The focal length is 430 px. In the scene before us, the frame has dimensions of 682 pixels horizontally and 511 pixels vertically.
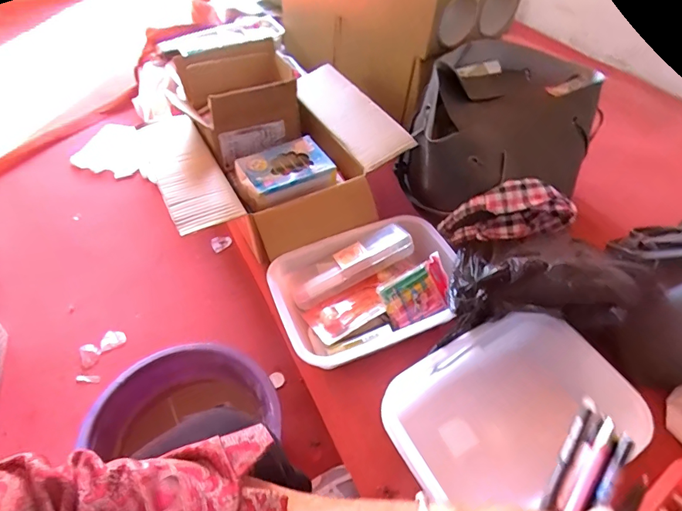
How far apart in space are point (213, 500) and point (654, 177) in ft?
3.913

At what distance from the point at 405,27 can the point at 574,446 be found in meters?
1.075

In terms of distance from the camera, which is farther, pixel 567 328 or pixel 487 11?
pixel 487 11

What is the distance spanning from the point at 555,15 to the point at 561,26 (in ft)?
0.145

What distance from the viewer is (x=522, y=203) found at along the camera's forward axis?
0.679 m

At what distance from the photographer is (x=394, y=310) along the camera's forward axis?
25.38 inches

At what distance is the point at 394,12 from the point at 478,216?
24.99 inches

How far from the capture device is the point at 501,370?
24.01 inches

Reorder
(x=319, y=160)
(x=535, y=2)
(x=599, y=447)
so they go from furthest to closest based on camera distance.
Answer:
(x=535, y=2), (x=319, y=160), (x=599, y=447)

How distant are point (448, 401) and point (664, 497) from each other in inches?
9.74

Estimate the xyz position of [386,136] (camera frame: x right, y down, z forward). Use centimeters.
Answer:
(8.3, -21.7, 79.1)

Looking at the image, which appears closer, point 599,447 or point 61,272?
point 599,447

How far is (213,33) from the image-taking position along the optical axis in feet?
4.106

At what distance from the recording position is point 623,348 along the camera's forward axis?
62.2 centimetres

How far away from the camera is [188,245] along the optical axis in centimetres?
109.7

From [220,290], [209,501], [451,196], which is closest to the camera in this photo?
[209,501]

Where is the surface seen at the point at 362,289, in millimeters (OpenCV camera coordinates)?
(34, 55, 707)

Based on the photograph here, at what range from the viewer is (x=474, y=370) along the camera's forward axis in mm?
613

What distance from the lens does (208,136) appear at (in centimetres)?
79.6

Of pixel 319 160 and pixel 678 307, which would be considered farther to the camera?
pixel 319 160

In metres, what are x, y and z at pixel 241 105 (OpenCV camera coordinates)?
(-0.184, -0.277, 0.801)

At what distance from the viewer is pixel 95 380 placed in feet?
2.682

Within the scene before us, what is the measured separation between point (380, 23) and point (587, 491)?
106.2 cm
